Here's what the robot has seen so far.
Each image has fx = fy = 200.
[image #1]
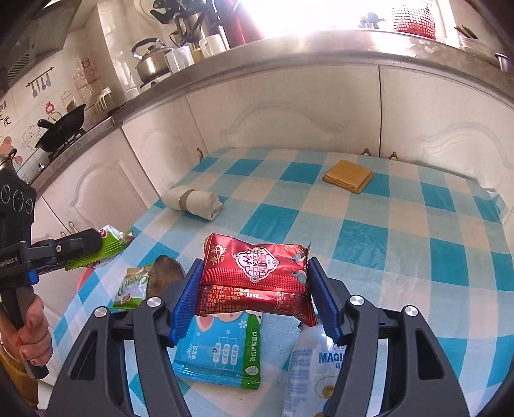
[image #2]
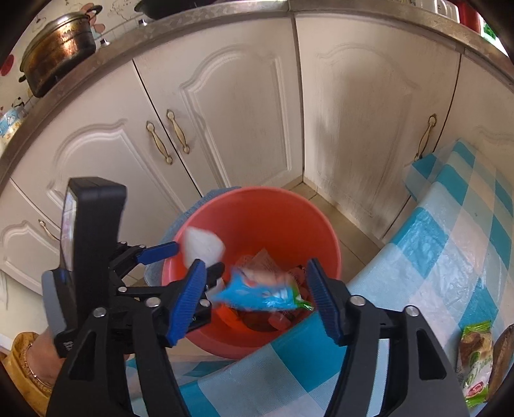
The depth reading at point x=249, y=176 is 66.4 centimetres.
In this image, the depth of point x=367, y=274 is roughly 11.7 centimetres.
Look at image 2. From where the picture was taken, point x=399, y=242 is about 12.4 centimetres away.
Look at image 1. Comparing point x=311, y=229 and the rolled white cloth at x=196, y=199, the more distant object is the rolled white cloth at x=196, y=199.
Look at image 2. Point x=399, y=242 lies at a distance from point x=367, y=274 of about 4.0 centimetres.
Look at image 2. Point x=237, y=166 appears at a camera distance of 60.2 centimetres.
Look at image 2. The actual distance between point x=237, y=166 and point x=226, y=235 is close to 32.4 centimetres.
